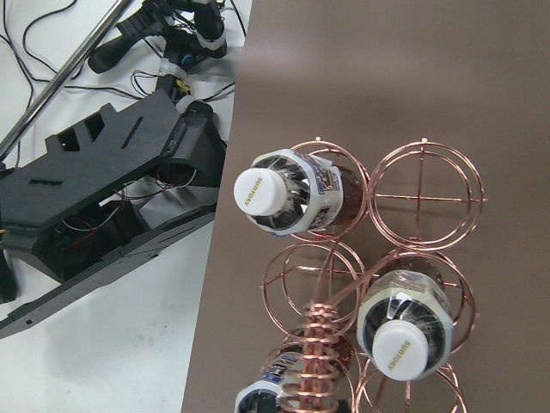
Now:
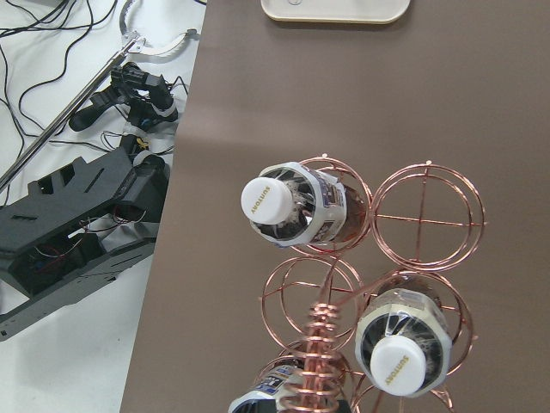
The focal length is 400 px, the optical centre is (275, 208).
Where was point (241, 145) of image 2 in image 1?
[325, 82]
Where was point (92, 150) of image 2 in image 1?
[119, 97]
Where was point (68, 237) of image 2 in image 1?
[99, 205]
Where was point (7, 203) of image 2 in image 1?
[19, 165]
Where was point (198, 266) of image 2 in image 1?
[271, 241]
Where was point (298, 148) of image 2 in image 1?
[406, 83]
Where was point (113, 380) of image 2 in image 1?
[160, 372]
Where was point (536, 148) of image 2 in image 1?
out of view
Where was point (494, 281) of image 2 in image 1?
out of view
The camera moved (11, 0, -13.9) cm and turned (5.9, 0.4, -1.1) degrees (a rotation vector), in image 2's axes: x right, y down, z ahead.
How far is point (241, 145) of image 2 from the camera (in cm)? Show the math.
Match in image 1: (325, 82)
Lens distortion: small
Corrected for the turn = (325, 82) rotated by (-5.9, -0.4, 1.1) degrees = (323, 127)
Parallax in x = 323 - 241 = 82 px
Pixels from centre = 323 - 275 = 48 px
Depth = (focal length * move right - pixels from centre * move ahead) / parallax = (400 * 11 - 48 * (-13.9)) / 82 = (4400 - (-667.2)) / 82 = 5067.2 / 82 = 61.8 cm
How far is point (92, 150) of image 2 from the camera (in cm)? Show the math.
Match in image 1: (119, 97)
Lens distortion: small
Corrected for the turn = (119, 97) rotated by (-5.9, -0.4, 1.1) degrees = (121, 137)
Parallax in x = 121 - 92 = 29 px
Pixels from centre = 121 - 275 = -154 px
Depth = (focal length * move right - pixels from centre * move ahead) / parallax = (400 * 11 - (-154) * (-13.9)) / 29 = (4400 - 2140.6) / 29 = 2259.4 / 29 = 77.9 cm
